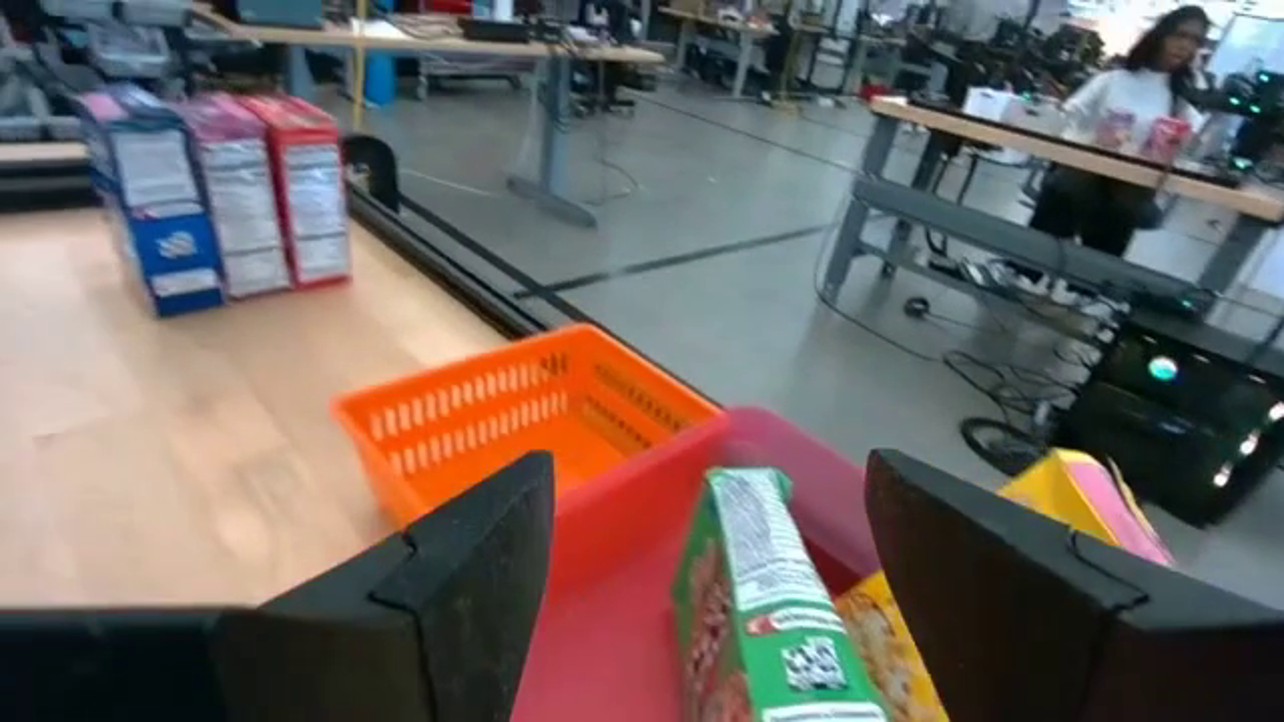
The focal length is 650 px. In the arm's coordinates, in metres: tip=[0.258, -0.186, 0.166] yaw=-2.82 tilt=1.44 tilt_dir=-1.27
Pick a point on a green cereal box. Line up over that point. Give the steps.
Green cereal box: at (773, 670)
Going straight down, the gripper lands: below the image
Offset right in the image ~ 0.038 m
Offset up in the image ~ 0.033 m
Image right, in the arm's axes = (cos(yaw), sin(yaw)) = (cos(-2.82), sin(-2.82)) = (-0.949, -0.316)
Image up, in the arm's axes = (-sin(yaw), cos(yaw)) = (0.316, -0.949)
Move = offset right * image right + offset up * image up = 0.038 * (-0.949, -0.316) + 0.033 * (0.316, -0.949) = (-0.026, -0.043) m
Target = tip + move = (0.258, -0.186) + (-0.026, -0.043) = (0.232, -0.229) m
Length of the move = sqrt((-0.026)**2 + (-0.043)**2) = 0.050 m
Lined up already (within 0.02 m)? 0.050 >= 0.02, so no
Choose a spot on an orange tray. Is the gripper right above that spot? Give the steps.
Orange tray: at (564, 394)
Going straight down, the gripper lands: below the image
Offset right in the image ~ -0.040 m
Offset up in the image ~ 0.243 m
Image right, in the arm's axes = (cos(yaw), sin(yaw)) = (cos(-2.82), sin(-2.82)) = (-0.949, -0.316)
Image up, in the arm's axes = (-sin(yaw), cos(yaw)) = (0.316, -0.949)
Move = offset right * image right + offset up * image up = -0.040 * (-0.949, -0.316) + 0.243 * (0.316, -0.949) = (0.115, -0.218) m
Target = tip + move = (0.258, -0.186) + (0.115, -0.218) = (0.373, -0.404) m
Length of the move = sqrt(0.115**2 + (-0.218)**2) = 0.246 m
Lined up (within 0.02 m)? 0.246 >= 0.02, so no
